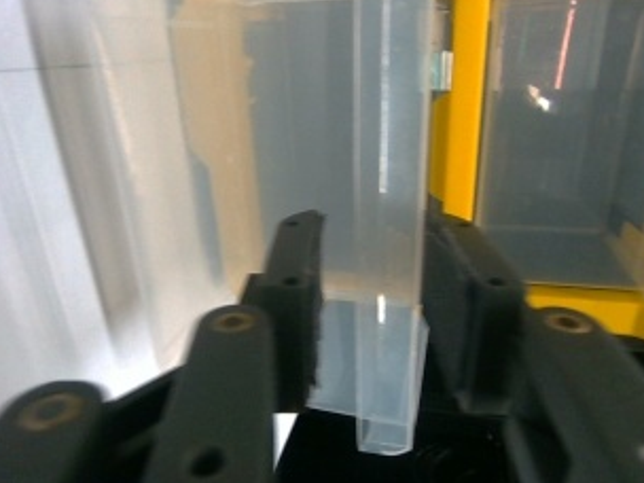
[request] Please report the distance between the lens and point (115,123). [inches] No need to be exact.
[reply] 6
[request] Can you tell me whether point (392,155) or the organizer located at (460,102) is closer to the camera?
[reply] point (392,155)
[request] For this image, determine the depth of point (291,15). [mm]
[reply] 175
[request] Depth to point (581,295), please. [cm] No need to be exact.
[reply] 19
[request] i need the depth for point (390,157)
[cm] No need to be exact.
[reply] 9
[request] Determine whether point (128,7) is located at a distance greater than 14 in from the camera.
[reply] no
